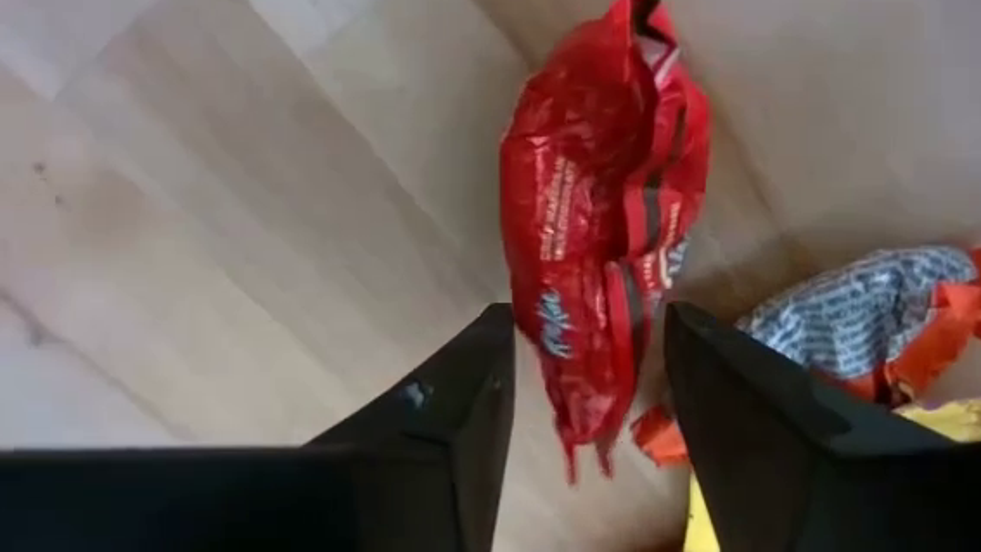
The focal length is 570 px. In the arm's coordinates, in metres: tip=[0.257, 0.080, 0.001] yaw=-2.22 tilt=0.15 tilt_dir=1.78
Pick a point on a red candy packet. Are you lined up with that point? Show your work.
Red candy packet: at (597, 225)
Spot straight below the gripper: (605, 334)
Offset right in the picture ≈ -0.002 m
Offset up in the picture ≈ 0.029 m
Picture right, in the arm's axes = (cos(yaw), sin(yaw)) = (cos(-2.22), sin(-2.22)) = (-0.605, -0.797)
Picture up, in the arm's axes = (-sin(yaw), cos(yaw)) = (0.797, -0.605)
Move = offset right · picture right + offset up · picture up = -0.002 · (-0.605, -0.797) + 0.029 · (0.797, -0.605) = (0.024, -0.016) m
New position = tip + move = (0.257, 0.080) + (0.024, -0.016) = (0.281, 0.064) m
Distance to move = √(0.024² + (-0.016)²) = 0.029 m
Lined up (within 0.02 m)? 0.029 ≥ 0.02, so no
